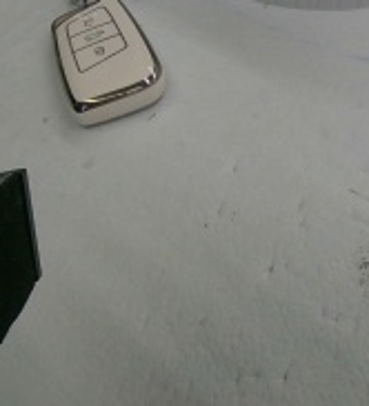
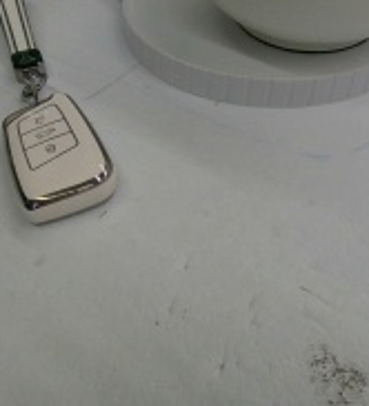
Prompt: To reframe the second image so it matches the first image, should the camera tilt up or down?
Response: down

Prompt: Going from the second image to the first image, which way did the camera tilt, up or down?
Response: down

